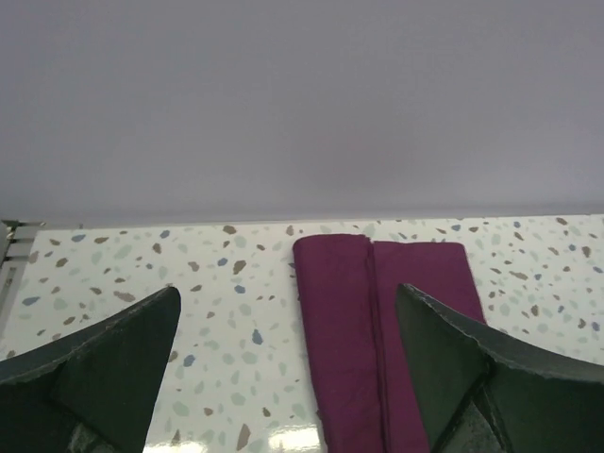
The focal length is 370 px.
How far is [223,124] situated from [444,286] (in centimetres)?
37.7

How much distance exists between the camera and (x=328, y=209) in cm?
61.4

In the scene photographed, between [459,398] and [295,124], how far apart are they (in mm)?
407

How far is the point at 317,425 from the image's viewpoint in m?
0.437

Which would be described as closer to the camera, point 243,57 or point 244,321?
point 243,57

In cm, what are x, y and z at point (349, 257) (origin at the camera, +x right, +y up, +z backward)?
(6.1, -4.1, -54.2)

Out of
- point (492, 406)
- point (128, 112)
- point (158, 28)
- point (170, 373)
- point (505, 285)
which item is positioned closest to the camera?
point (492, 406)

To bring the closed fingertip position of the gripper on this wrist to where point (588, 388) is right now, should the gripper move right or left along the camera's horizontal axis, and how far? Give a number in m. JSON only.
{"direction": "right", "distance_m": 0.047}

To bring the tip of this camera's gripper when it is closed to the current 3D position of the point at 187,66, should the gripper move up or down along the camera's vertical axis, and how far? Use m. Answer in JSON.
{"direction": "up", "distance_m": 0.192}

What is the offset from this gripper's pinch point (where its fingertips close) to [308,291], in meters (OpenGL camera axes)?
(0.008, -0.060, -0.357)

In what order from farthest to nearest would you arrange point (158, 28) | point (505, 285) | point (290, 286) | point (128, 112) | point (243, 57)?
point (505, 285), point (290, 286), point (128, 112), point (243, 57), point (158, 28)

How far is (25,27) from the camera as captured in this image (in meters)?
0.326

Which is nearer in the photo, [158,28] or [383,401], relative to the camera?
[158,28]

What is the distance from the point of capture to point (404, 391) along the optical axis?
1.448 feet

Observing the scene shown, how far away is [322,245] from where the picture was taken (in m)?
0.546

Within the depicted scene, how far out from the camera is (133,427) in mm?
106

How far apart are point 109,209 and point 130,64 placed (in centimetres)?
25.8

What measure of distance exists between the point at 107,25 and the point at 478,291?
58.3 cm

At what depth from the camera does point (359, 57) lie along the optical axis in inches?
15.32

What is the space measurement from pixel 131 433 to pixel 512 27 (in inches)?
18.40

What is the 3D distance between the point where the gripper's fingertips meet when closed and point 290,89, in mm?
321

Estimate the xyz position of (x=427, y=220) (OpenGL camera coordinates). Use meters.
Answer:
(0.209, 0.016, -0.640)

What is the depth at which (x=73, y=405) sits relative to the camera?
3.07 inches

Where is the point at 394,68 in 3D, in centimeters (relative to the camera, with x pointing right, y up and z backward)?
(9.5, 17.8, -40.5)

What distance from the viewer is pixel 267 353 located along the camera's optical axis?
1.563ft

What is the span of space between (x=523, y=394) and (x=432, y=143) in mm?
490

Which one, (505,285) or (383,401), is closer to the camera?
(383,401)
